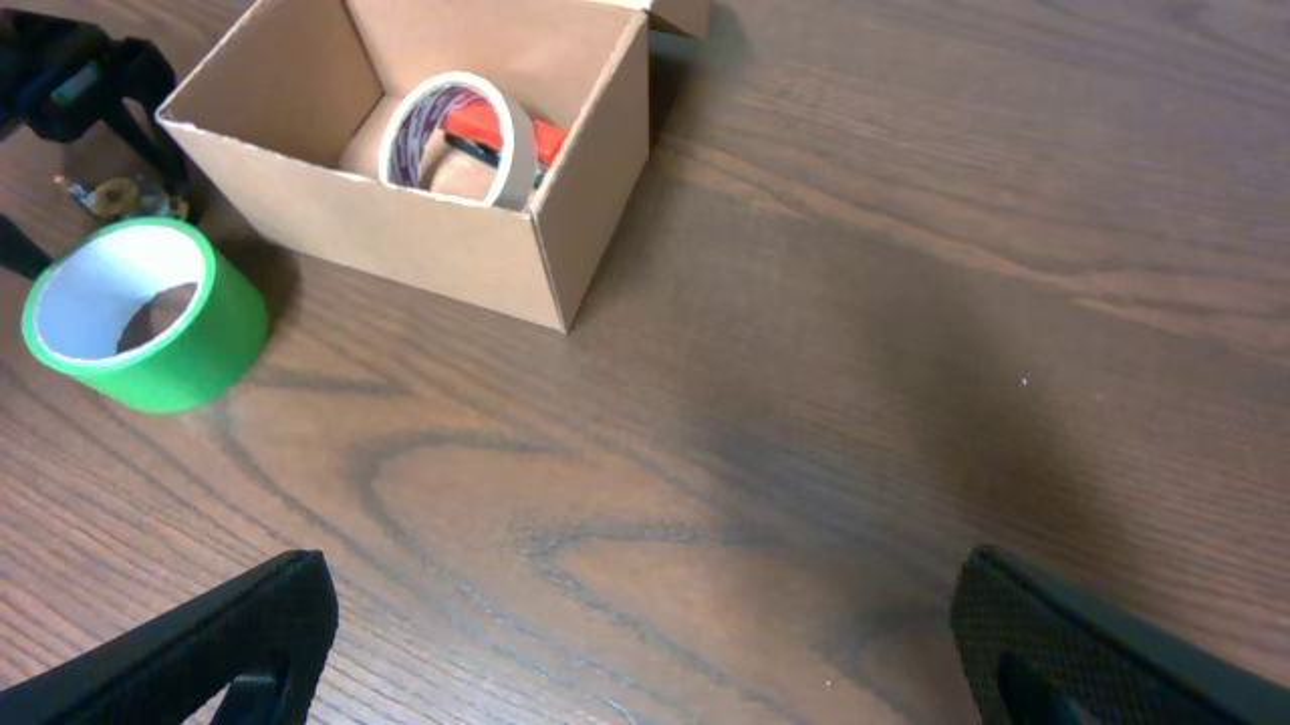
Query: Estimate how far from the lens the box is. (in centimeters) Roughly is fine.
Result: I'd say 35 cm.
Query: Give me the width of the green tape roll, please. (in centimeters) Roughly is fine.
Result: Just about 10 cm.
